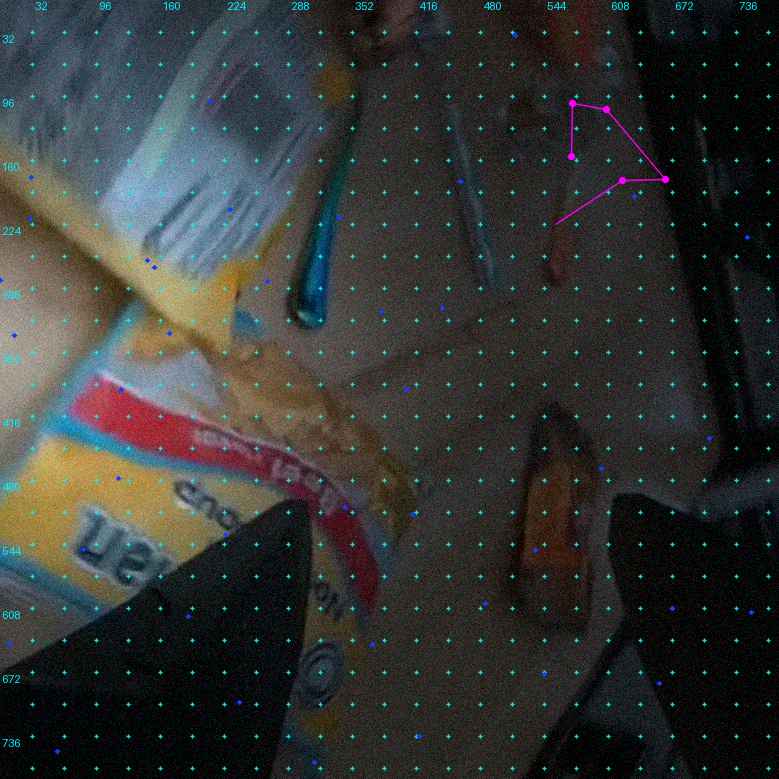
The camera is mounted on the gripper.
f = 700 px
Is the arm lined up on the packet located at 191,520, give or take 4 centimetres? nope
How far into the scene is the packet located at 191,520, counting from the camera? 19.6 centimetres
